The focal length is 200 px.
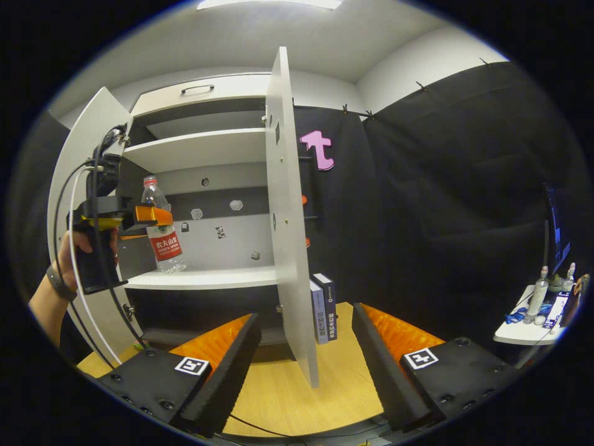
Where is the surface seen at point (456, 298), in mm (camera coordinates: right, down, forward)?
(765, 403, 657)

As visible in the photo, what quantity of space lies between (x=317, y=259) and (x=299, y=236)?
0.79m

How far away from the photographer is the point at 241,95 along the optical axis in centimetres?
47.9

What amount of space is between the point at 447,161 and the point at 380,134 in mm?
497

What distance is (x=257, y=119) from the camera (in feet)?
2.15

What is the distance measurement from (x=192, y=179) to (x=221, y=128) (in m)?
0.27

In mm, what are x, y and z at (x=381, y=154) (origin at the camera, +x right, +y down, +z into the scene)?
(504, -468, 1048)

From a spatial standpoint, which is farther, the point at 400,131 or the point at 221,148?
the point at 400,131

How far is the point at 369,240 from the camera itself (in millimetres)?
1062

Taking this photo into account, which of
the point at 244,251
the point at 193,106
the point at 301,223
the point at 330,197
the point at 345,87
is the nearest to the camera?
the point at 301,223

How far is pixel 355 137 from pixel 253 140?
0.79 metres

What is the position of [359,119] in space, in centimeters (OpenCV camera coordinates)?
(41.0, -78.0, 110.9)

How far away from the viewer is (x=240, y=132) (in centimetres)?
49.4

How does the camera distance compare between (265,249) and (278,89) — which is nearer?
(278,89)

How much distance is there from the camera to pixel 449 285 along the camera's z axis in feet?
2.31

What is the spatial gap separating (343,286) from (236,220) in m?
0.71

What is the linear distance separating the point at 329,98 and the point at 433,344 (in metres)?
1.96

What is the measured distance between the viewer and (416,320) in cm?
84.3

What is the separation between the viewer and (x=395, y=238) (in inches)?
39.90

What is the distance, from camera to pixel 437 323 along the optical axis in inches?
28.25

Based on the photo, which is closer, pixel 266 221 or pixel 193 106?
pixel 193 106

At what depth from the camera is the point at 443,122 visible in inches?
24.73

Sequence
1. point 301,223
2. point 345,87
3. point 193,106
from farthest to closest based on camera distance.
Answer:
1. point 345,87
2. point 193,106
3. point 301,223
